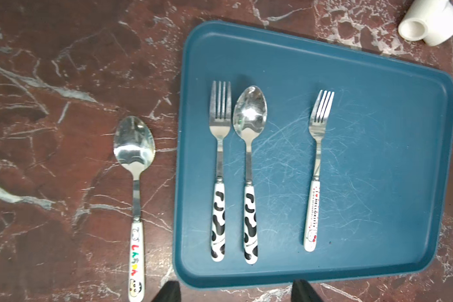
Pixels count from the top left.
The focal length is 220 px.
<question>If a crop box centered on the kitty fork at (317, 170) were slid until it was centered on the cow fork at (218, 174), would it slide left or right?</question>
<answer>left</answer>
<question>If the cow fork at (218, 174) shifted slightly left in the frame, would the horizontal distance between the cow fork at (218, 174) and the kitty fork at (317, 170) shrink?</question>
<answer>no</answer>
